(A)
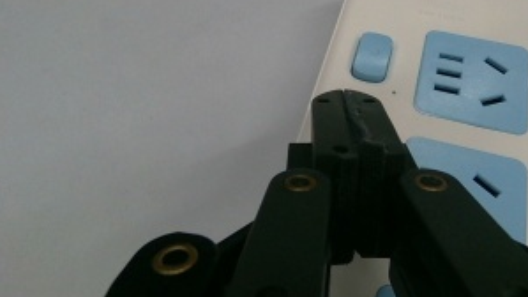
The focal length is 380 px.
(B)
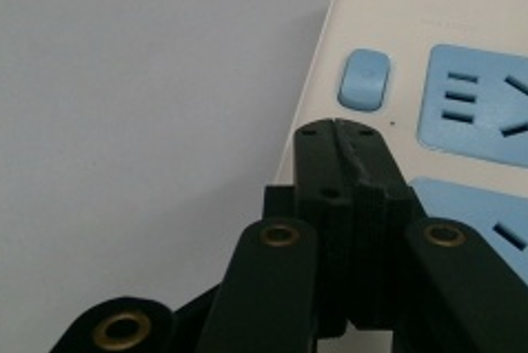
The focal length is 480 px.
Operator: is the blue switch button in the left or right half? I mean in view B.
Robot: right
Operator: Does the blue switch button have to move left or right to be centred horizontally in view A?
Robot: left
